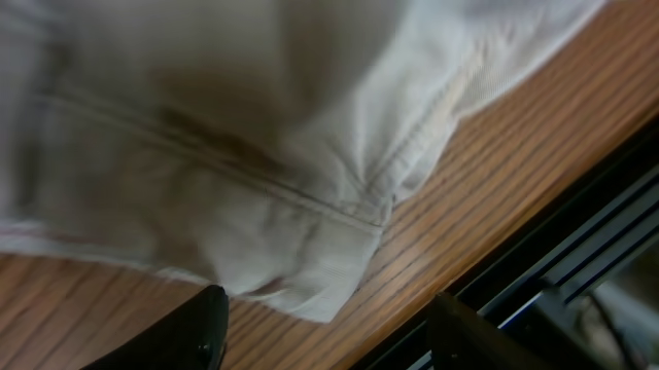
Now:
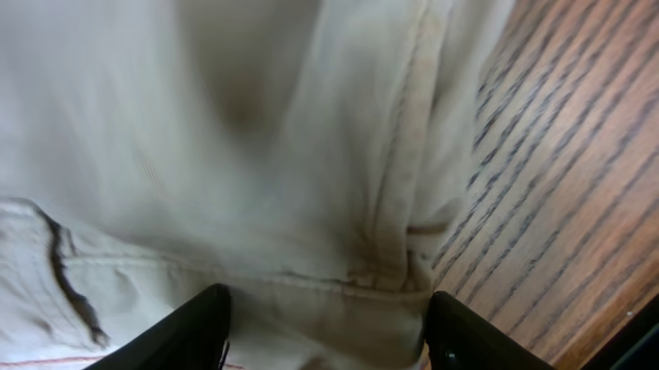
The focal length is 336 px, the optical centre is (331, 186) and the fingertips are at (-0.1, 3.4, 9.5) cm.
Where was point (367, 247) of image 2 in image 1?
[364, 185]
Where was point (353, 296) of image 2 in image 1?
[336, 220]
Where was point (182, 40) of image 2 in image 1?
out of view
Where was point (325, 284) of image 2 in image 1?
[320, 205]
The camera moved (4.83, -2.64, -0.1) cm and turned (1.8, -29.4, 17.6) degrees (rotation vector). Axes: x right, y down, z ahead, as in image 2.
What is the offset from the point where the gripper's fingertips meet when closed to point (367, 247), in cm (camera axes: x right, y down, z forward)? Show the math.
In image 1: (364, 185)
Lens distortion: small
Without the rotation = (364, 185) rotated by (-1.8, 29.4, -17.6) degrees = (562, 154)
Disparity in x = 562 - 367 = 195 px
Pixels from centre = 562 - 331 = 231 px
Depth = (focal length · move right - pixels from centre · move ahead) / disparity = (336 · 4.83 - 231 · (-0.1)) / 195 = (1622.88 - (-23.1)) / 195 = 1645.98 / 195 = 8.4 cm
Right of the camera = (x - centre x) · depth / focal length = (367 - 331) · 8.4 / 336 = 0.9 cm
Down from the camera = (y - centre y) · depth / focal length = (247 - 186) · 8.4 / 336 = 1.5 cm
Offset = (right, down, depth) - fingertips = (0.9, 1.5, 8.4) - (-0.1, 3.4, 9.5) = (1.0, -1.9, -1.1) cm
Would the fingertips close on that exact spot? no
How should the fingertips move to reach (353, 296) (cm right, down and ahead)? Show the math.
In image 1: (336, 220)
Lens distortion: small
Without the rotation = (336, 220) rotated by (-1.8, 29.4, -17.6) degrees = (539, 204)
Disparity in x = 539 - 353 = 186 px
Pixels from centre = 539 - 331 = 208 px
Depth = (focal length · move right - pixels from centre · move ahead) / disparity = (336 · 4.83 - 208 · (-0.1)) / 186 = (1622.88 - (-20.8)) / 186 = 1643.68 / 186 = 8.8 cm
Right of the camera = (x - centre x) · depth / focal length = (353 - 331) · 8.8 / 336 = 0.6 cm
Down from the camera = (y - centre y) · depth / focal length = (296 - 186) · 8.8 / 336 = 2.9 cm
Offset = (right, down, depth) - fingertips = (0.6, 2.9, 8.8) - (-0.1, 3.4, 9.5) = (0.7, -0.5, -0.7) cm
Would the fingertips close on that exact spot? yes
